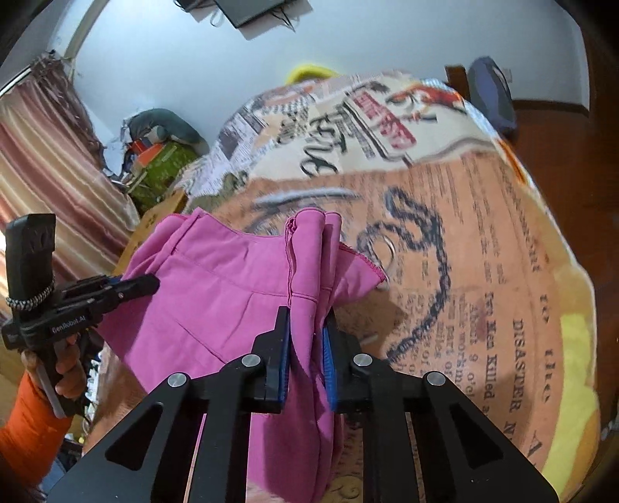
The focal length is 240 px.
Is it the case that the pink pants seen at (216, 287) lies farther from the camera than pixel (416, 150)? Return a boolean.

False

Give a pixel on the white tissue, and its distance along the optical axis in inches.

I can't find the white tissue in this picture.

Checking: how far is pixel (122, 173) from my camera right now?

I'd say 55.5 in.

